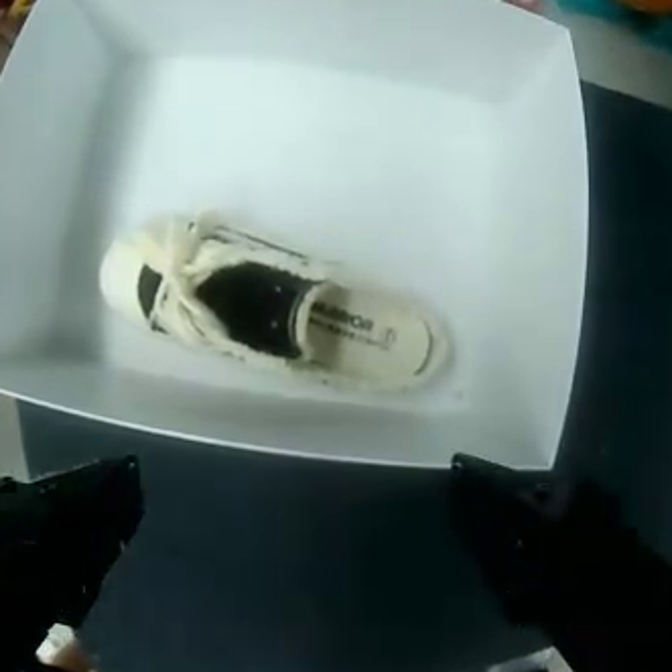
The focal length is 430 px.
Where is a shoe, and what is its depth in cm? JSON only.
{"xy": [236, 295], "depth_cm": 26.7}
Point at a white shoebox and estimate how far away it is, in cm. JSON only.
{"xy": [376, 118], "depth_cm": 33.9}
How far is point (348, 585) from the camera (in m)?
0.345
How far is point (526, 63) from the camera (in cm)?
25.5
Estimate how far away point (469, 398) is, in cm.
33.4
